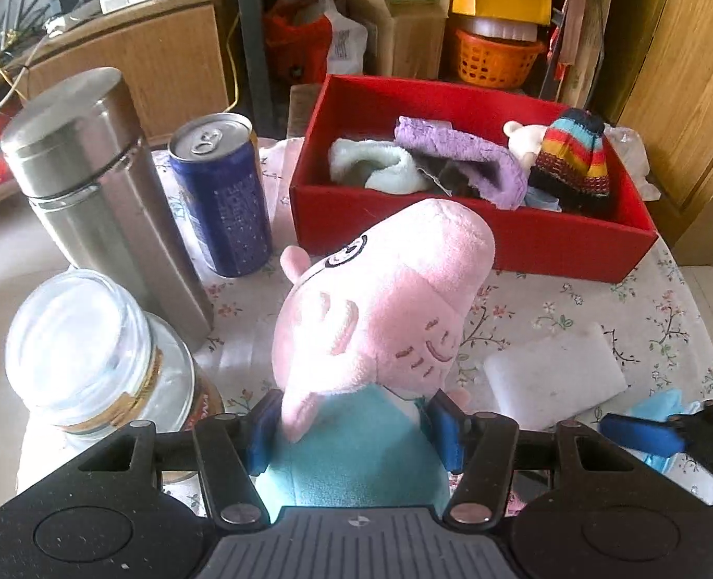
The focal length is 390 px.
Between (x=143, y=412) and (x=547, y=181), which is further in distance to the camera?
(x=547, y=181)

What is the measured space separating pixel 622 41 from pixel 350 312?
97.2 cm

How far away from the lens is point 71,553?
3.8 cm

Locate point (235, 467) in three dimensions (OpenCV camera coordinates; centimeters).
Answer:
(-2.5, 3.7, 7.3)

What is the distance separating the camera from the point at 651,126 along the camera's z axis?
60.1 cm

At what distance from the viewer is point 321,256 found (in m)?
0.298

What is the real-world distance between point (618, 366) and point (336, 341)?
0.221 metres

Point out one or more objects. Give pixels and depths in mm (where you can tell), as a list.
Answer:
- pink pig plush [385, 312]: 125 mm
- glass jar [93, 342]
- red box [541, 246]: 263 mm
- blue can [223, 197]: 217 mm
- purple knit [464, 155]: 237 mm
- steel flask [98, 176]: 126 mm

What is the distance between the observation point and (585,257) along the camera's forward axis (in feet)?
0.869

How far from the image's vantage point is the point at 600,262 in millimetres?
269

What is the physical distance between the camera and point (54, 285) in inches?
4.73

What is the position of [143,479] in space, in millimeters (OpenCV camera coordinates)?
(-42, 37, 62)

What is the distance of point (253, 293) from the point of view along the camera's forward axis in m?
0.276

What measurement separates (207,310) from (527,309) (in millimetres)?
231

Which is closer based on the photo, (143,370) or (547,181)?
(143,370)

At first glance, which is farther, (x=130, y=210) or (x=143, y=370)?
(x=130, y=210)

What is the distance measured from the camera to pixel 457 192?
0.245 meters

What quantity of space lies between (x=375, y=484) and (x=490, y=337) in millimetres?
186
